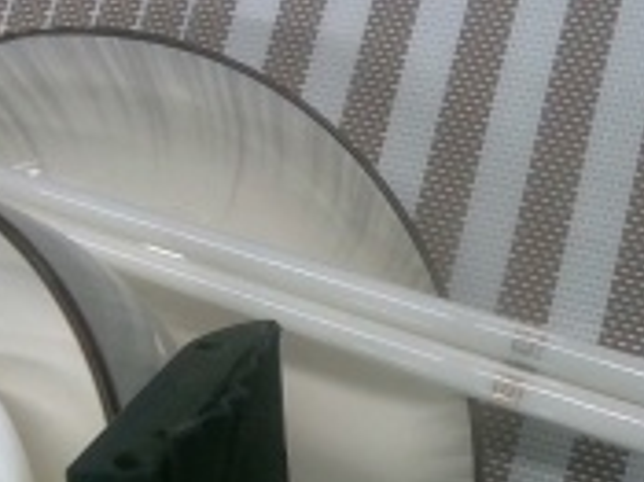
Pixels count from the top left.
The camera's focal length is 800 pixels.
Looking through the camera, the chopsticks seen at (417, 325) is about 13.8cm away.
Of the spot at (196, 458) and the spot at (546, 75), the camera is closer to the spot at (196, 458).
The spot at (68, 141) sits 19.5cm from the camera.
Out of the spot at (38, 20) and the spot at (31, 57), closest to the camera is the spot at (31, 57).
